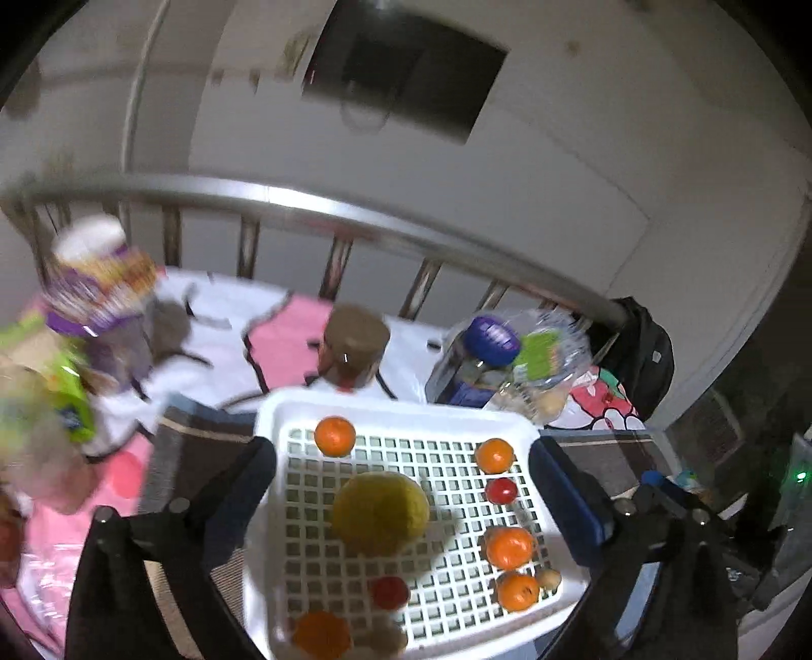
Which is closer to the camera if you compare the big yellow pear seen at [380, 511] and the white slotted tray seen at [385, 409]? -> The big yellow pear.
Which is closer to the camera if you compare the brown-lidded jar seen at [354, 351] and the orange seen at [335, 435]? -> The orange.
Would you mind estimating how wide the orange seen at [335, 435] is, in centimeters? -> 3.7 cm.
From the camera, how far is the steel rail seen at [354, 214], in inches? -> 15.8 in.
